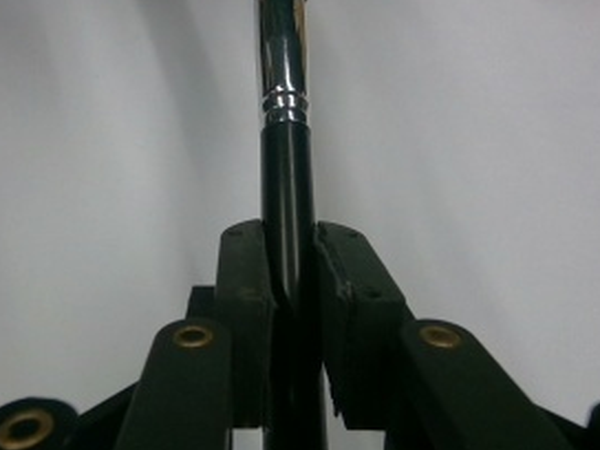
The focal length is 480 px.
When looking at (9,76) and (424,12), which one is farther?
(424,12)

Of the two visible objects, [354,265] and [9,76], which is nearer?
[354,265]

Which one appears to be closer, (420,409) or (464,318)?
(420,409)

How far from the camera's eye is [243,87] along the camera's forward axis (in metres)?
0.18

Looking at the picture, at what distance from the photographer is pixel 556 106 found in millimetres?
204

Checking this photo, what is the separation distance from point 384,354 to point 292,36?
7.0 cm

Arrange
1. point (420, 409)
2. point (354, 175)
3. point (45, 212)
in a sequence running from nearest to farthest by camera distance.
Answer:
point (420, 409) → point (45, 212) → point (354, 175)

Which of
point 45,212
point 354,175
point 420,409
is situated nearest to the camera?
point 420,409

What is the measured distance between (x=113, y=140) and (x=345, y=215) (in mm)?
87

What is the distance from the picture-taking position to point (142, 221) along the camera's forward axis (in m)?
0.16

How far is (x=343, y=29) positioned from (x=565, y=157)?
0.10 m

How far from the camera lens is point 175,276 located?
15.1cm

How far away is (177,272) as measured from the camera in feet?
0.50

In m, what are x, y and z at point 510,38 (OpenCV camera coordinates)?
(0.089, -0.080, 0.216)

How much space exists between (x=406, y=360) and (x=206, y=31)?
6.58 inches

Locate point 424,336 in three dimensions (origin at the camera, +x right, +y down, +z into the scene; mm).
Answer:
(18, 16, 71)

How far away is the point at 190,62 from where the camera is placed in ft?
0.61

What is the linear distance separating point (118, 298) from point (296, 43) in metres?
0.09

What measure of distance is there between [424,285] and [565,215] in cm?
6.3

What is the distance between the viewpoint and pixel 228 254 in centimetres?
8.4

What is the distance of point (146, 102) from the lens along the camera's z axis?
0.574 feet

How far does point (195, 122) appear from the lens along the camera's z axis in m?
0.17

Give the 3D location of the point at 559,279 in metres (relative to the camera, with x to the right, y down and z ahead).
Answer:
(0.088, 0.019, 0.173)
